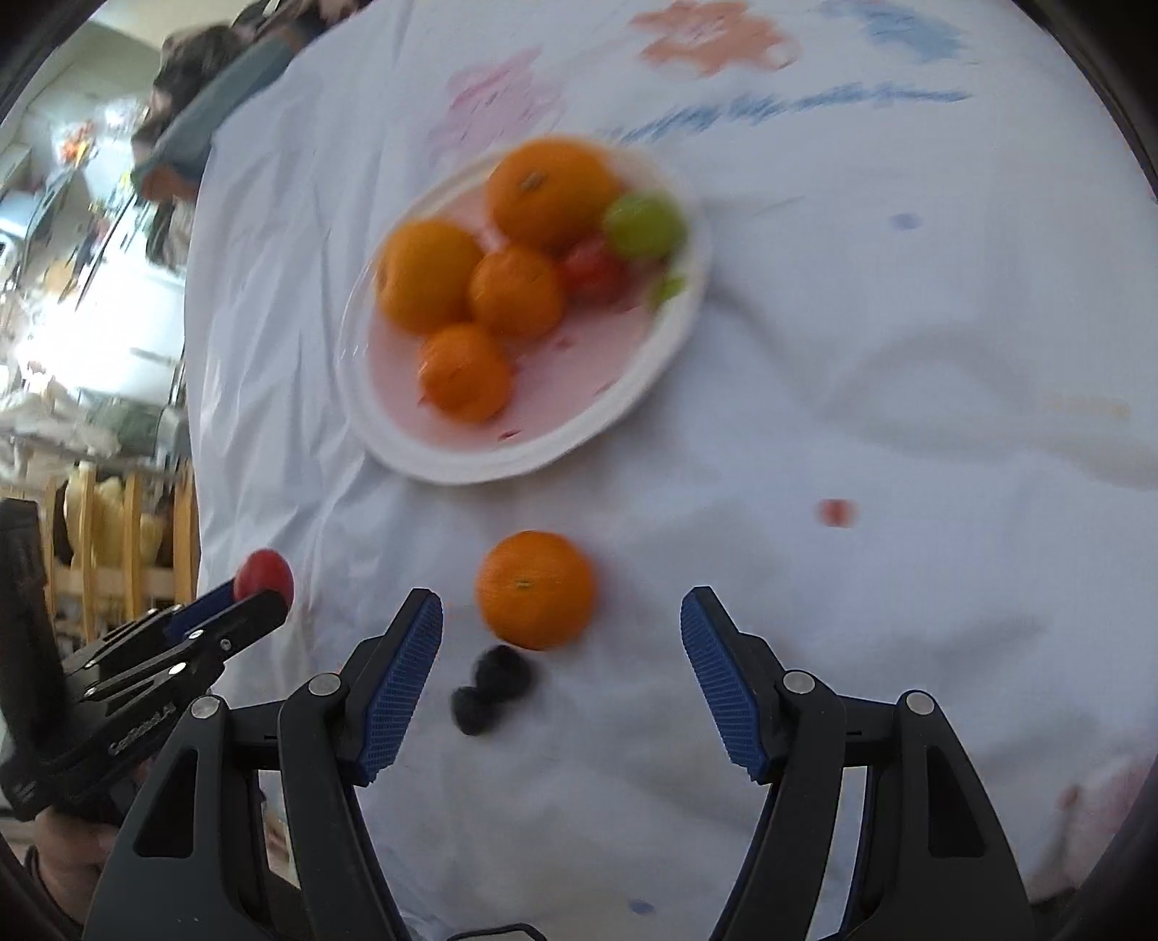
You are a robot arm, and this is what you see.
Q: Starting at the small red tomato at x=263, y=570 in the picture, which direction, left or right, leads horizontally to the green fruit at x=641, y=224?
A. right B. left
A: A
Q: Imagine looking back at the camera from the far side of the scene. Would the small red tomato at x=263, y=570 be on your left or right compared to the green fruit at x=641, y=224?
A. left B. right
A: B
Q: If the white cloth at x=926, y=334 slid sideways at a constant speed, which way, left or right, would get it out of the photo sooner?
A. right B. left
A: A
